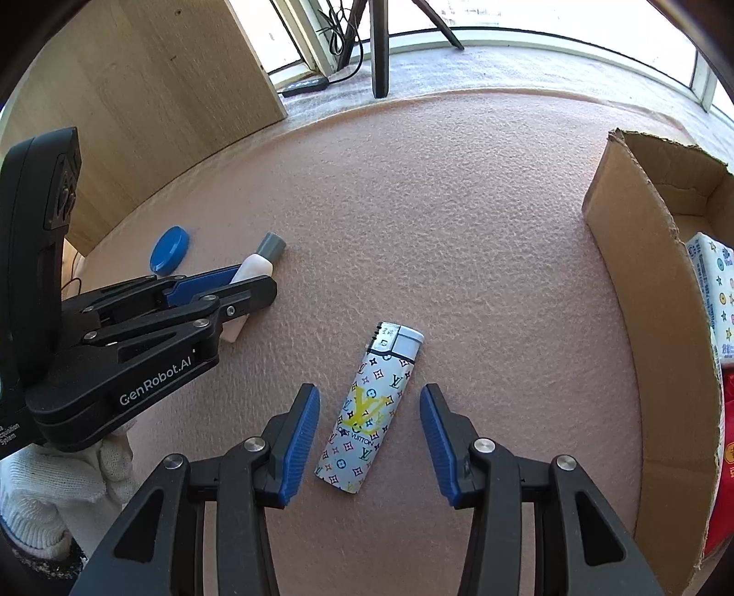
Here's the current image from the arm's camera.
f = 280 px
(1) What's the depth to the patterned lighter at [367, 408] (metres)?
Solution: 0.121 metres
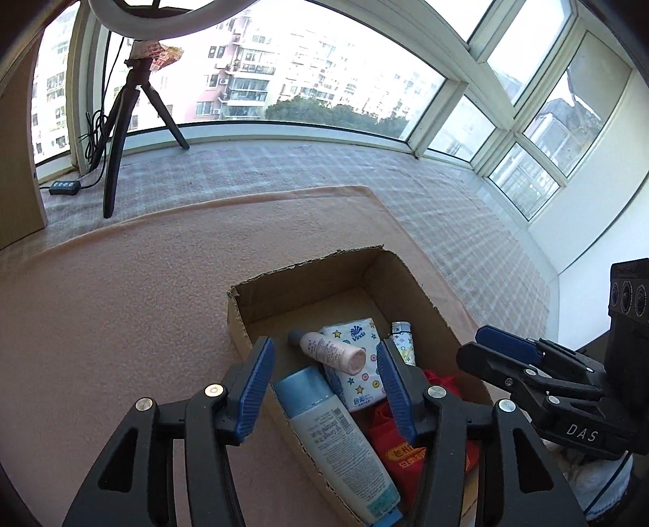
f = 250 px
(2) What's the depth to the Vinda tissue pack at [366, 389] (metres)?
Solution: 0.188 metres
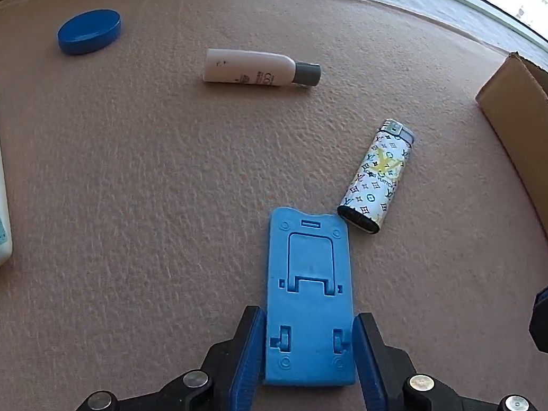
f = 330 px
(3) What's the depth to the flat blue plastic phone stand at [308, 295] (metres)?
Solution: 0.130 metres
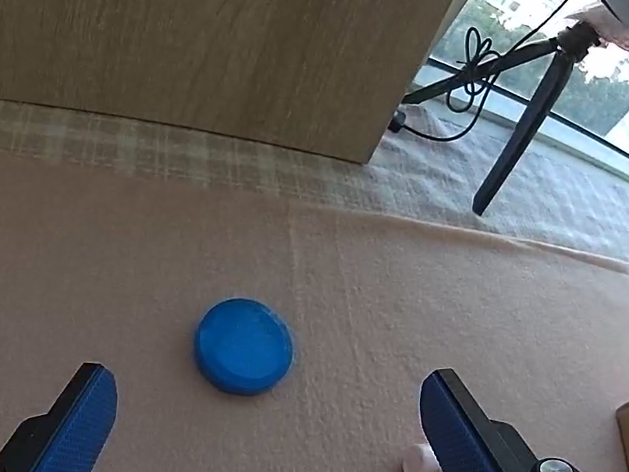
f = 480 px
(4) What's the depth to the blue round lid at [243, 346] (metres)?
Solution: 0.235 metres
